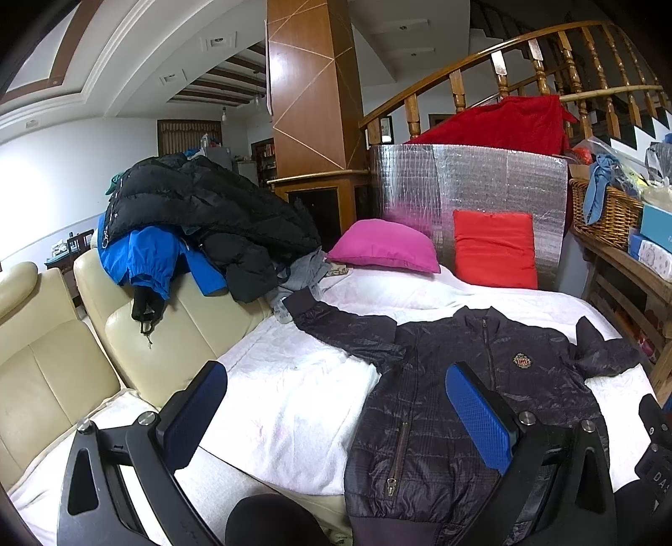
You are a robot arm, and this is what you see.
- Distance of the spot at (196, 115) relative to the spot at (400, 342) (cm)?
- 536.7 centimeters
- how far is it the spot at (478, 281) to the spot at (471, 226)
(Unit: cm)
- 27.8 centimeters
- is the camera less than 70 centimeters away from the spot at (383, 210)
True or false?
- false
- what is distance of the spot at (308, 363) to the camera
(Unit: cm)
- 60.0 centimeters
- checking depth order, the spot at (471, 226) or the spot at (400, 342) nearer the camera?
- the spot at (400, 342)
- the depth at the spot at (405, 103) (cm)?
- 101.9 centimeters
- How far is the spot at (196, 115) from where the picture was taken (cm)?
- 359.3 centimeters
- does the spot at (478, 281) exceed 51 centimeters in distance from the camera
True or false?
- true
